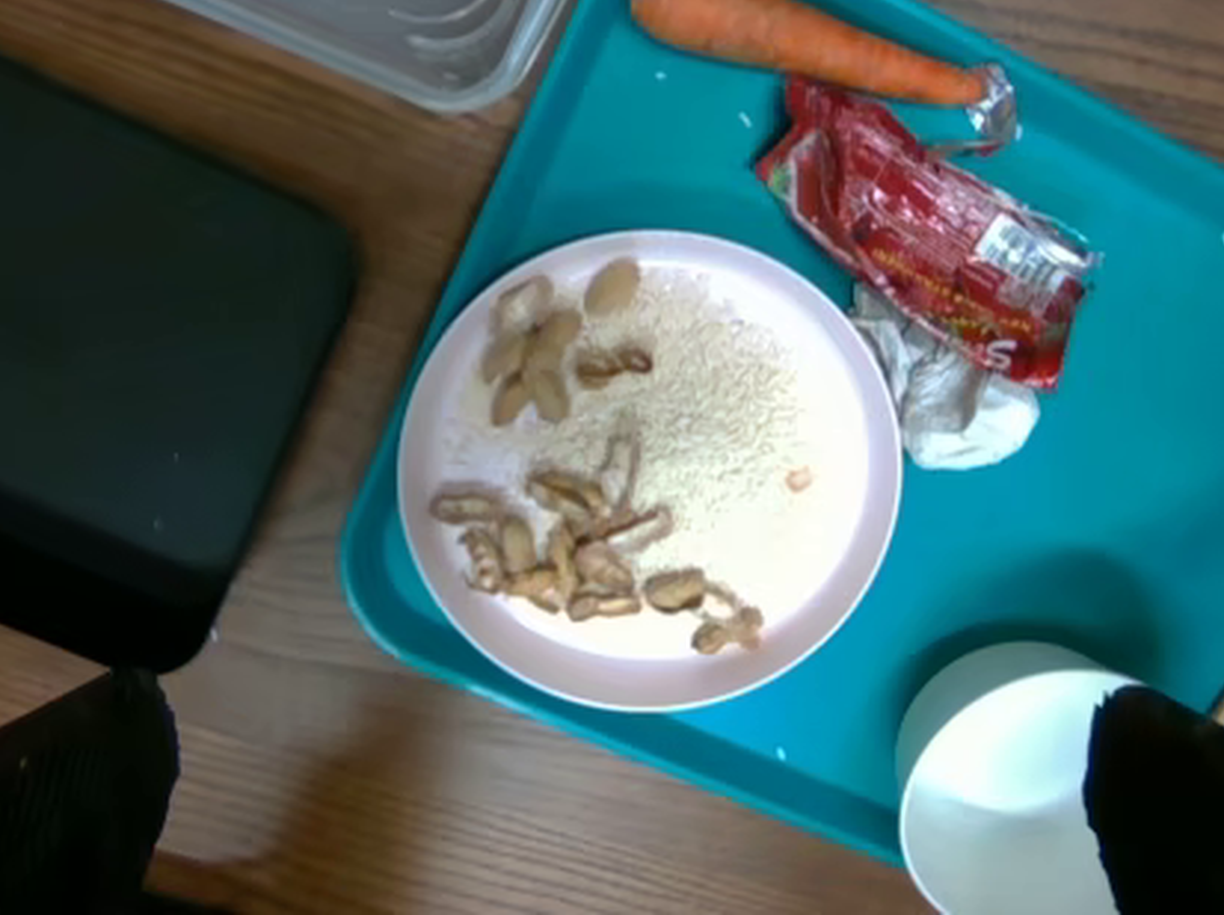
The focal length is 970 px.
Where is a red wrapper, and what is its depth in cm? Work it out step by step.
Position in the image: (938, 238)
Endpoints: (786, 135), (1068, 332)
Size in pixels = sqrt((1068 - 786)^2 + (332 - 135)^2) = 344 px
Physical size: about 12.4 cm
Depth = focal length * physical size / size in pixels = 970 * 12.4 / 344 = 35.0 cm
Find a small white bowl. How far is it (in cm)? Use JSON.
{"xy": [997, 724], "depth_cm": 40.0}
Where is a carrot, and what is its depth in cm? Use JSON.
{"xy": [712, 13], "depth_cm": 31.8}
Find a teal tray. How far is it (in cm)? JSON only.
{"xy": [1121, 546], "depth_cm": 39.2}
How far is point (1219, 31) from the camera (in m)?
0.353
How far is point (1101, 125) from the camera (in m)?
0.346
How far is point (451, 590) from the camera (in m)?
0.369
